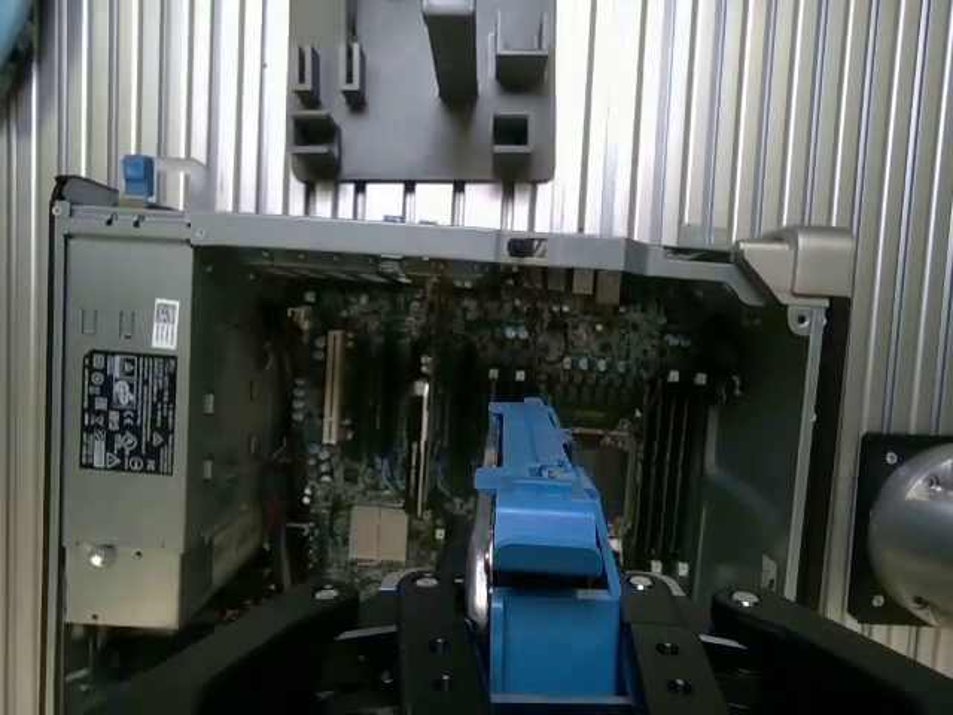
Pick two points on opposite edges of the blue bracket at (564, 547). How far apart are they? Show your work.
Actual size ≈ 2.1 cm
Opposite edges: (494, 552), (608, 544)
Apparent size = sqrt((608 - 494)^2 + (552 - 544)^2) = 114 px
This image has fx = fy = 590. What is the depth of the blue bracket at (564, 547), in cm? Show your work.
Distance from the camera = focal length * actual size / apparent size = 590 * 2.1 / 114 = 10.9 cm
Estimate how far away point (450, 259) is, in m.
0.303
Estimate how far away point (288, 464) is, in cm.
43.9
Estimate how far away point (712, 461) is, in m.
0.460
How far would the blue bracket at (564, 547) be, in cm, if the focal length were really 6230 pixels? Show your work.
Distance from the camera = focal length * actual size / apparent size = 6230 * 2.1 / 114 = 114.8 cm
